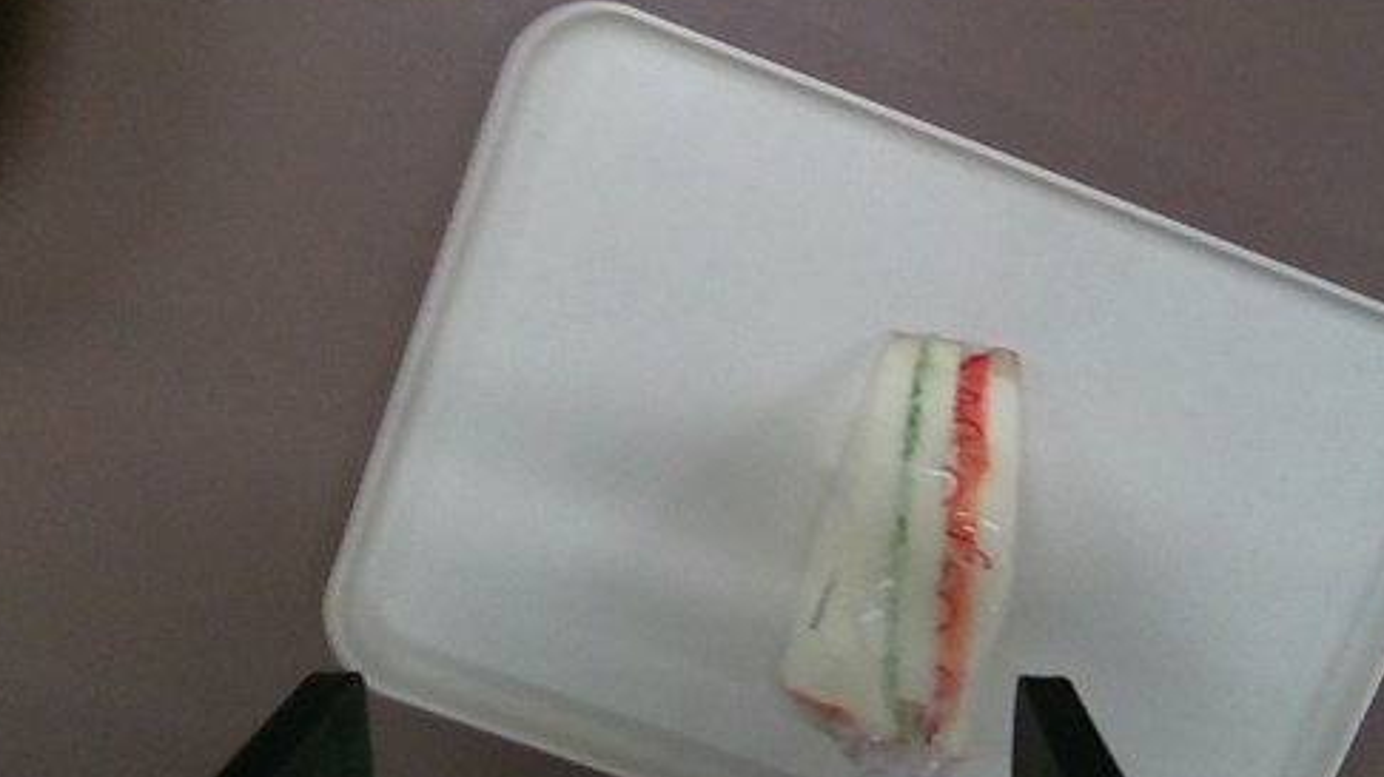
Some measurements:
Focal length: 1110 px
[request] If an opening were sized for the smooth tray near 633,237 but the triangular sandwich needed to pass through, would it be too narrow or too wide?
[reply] too wide
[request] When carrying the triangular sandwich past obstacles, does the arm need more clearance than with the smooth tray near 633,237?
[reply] no
